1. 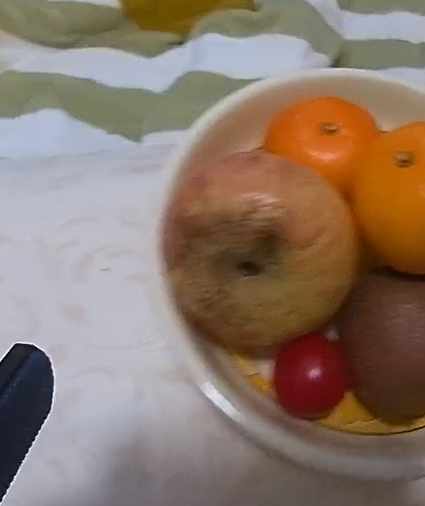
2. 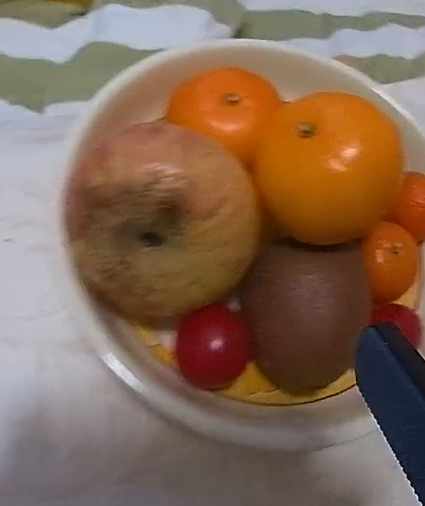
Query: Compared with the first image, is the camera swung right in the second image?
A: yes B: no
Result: A: yes
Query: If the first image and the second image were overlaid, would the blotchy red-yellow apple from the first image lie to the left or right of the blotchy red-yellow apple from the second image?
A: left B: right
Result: B: right
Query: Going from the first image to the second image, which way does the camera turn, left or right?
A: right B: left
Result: A: right
